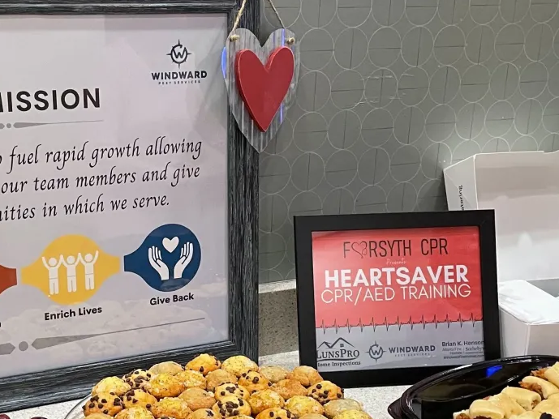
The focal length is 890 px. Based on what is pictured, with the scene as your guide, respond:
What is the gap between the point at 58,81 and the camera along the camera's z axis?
1.17 metres

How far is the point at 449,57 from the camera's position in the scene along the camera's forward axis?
1483mm

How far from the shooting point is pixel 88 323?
1240mm

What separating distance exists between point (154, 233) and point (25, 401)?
11.8 inches

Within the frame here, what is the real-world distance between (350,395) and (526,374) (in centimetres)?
25

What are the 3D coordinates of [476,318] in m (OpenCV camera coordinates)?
(0.29, 0.17, 1.38)

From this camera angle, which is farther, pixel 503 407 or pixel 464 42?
pixel 464 42

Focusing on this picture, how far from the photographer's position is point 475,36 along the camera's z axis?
150 centimetres

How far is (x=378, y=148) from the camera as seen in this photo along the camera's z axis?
146 cm

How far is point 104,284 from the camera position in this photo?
4.08 ft

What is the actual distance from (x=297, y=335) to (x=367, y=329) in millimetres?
137

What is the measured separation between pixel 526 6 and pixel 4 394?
103 cm

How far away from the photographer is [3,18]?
1.12 m

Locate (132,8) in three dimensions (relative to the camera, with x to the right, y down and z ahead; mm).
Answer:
(-197, -266, 1201)

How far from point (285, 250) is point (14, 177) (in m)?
0.46

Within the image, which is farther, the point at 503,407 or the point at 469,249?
the point at 469,249

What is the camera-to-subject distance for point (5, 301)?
117 cm

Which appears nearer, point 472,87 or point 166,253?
point 166,253

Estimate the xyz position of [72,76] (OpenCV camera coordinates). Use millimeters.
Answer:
(-274, -176, 1178)

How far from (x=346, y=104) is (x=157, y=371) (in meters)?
0.51

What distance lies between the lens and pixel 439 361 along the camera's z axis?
1353 millimetres
